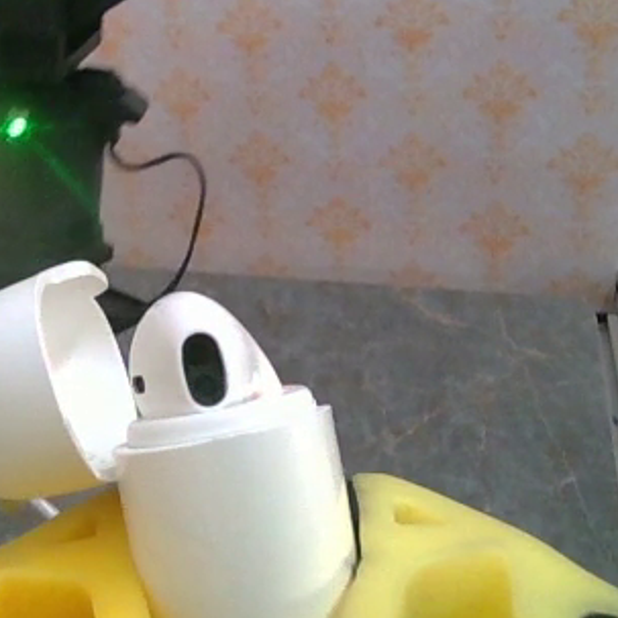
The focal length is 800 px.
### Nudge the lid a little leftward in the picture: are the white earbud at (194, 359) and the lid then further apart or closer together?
Further apart

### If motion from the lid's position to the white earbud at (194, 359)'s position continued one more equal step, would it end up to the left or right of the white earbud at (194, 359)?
Right

